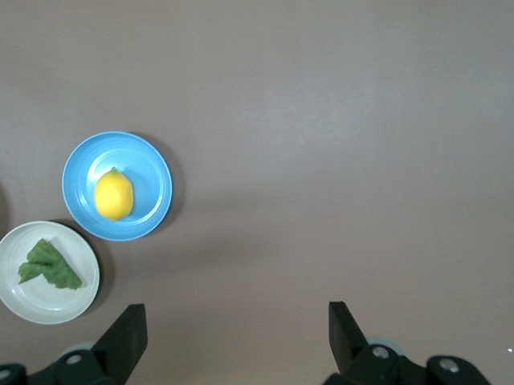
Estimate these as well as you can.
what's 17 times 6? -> 17 times 6 is 102.
How far ahead along the tool axis is the lemon located at (114, 195) from the TCP? Report lengths in cm. -> 35.9
left/right distance from the fingertips to the lemon located at (114, 195)
Report lengths in cm. Positive means right. -> -22.6
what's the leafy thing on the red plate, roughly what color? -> The plate under the leafy thing is white, not red, and the leafy thing is green.
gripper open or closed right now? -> Open, fingers apart
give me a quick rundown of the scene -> Two round plates sit on the left side of a plain greyish-beige surface, a blue one with a yellow lemon and a white one with a green leafy item. Black gripper fingers show at the bottom edge, and the rest of the surface is mostly clear.
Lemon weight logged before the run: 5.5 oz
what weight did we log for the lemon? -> The lemon was logged at 5.5 oz.
